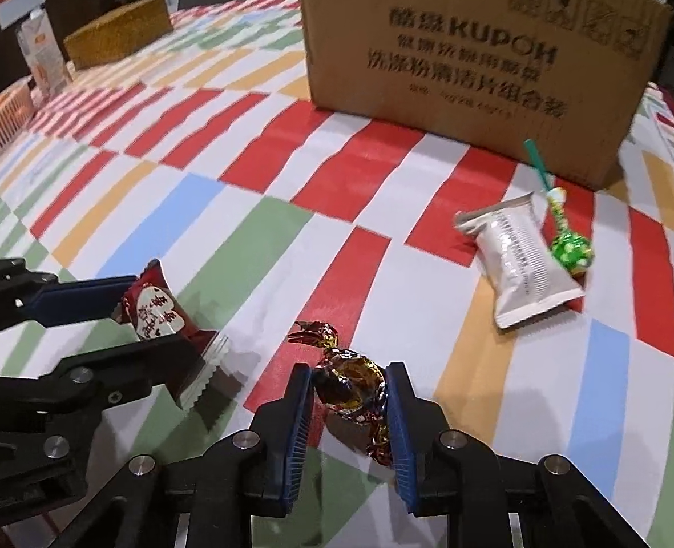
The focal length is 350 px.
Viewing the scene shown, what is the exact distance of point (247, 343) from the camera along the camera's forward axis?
15.9cm

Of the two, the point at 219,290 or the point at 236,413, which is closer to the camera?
the point at 236,413

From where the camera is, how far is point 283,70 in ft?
1.066

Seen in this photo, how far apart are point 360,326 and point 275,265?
57mm

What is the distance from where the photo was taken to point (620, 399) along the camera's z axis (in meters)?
0.123

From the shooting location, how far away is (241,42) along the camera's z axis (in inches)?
16.08

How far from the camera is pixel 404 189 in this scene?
208 millimetres

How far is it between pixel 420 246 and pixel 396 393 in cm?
10.3

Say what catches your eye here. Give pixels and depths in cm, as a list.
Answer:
- gold foil candy [350,385]: 10.8 cm
- cardboard box [469,57]: 17.3 cm

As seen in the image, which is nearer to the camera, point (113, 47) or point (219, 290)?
point (219, 290)

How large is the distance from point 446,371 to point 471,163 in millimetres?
146

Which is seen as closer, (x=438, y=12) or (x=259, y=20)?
(x=438, y=12)

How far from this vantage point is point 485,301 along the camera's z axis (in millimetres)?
162

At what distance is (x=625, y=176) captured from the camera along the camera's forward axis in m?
0.211

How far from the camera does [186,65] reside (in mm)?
383

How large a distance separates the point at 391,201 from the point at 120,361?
0.537ft

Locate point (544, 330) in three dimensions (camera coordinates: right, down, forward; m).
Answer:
(0.101, 0.028, 0.150)

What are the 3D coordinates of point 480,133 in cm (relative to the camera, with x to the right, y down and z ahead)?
(9.9, -9.8, 21.7)
